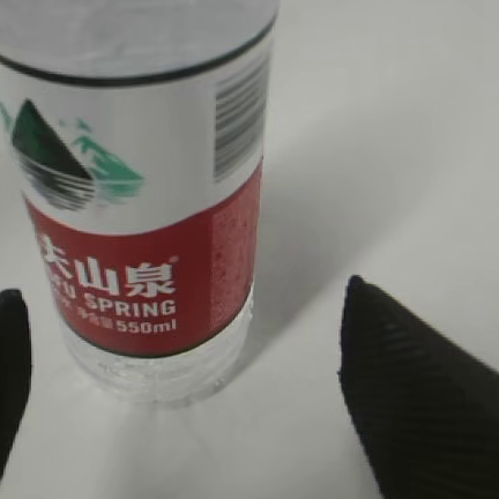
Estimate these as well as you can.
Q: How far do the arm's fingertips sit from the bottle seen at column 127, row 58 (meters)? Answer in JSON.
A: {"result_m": 0.06}
